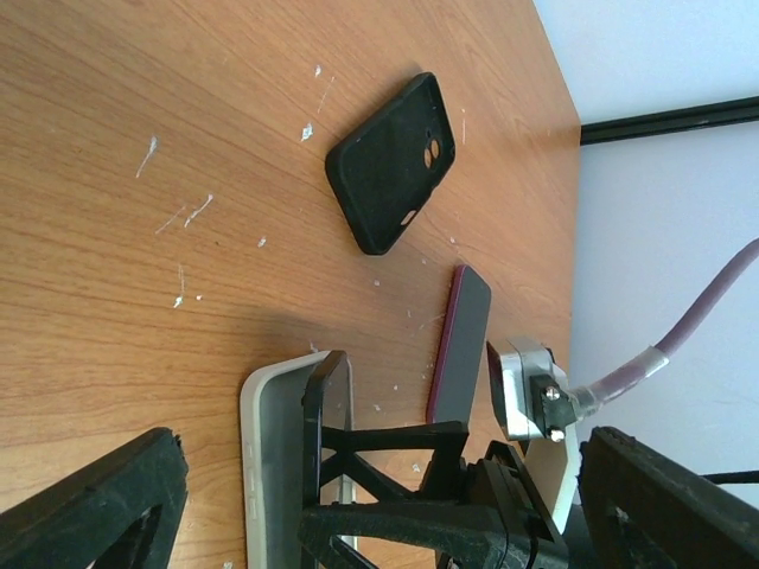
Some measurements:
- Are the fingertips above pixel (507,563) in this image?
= yes
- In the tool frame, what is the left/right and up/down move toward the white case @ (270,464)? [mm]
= 52 left / 98 down
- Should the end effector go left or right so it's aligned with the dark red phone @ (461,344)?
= right
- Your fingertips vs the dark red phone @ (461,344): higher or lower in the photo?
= lower
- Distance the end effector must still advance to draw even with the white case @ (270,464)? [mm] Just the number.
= 93
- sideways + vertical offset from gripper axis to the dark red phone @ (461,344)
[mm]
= 72 right / 147 down
